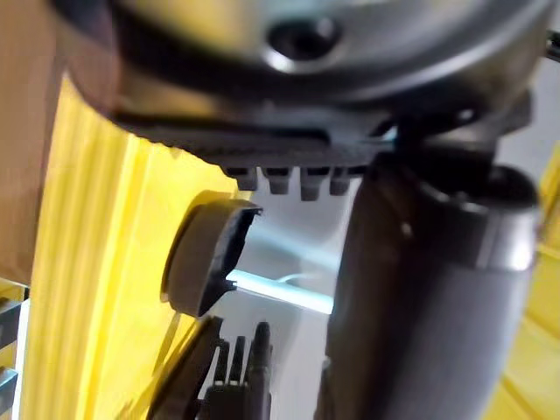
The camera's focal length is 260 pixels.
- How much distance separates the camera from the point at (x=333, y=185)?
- The point at (x=333, y=185) sits about 4.4 in away.
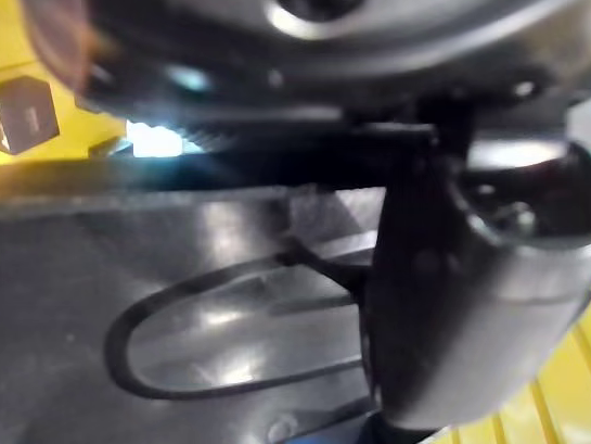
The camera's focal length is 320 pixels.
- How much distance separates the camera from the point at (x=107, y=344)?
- The point at (x=107, y=344) sits about 3.1 in away.
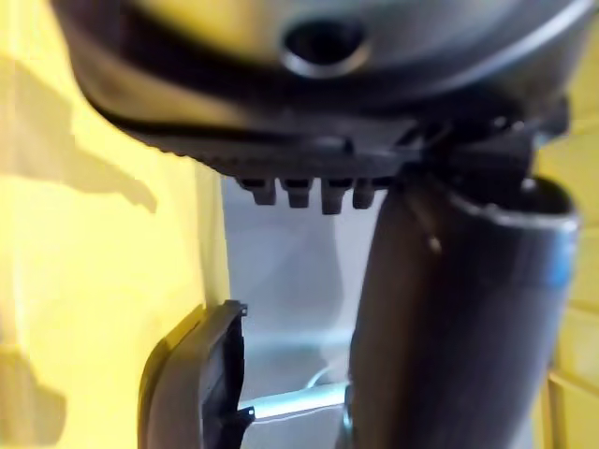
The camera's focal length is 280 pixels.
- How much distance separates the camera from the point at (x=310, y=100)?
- The point at (x=310, y=100) sits about 1.8 in away.
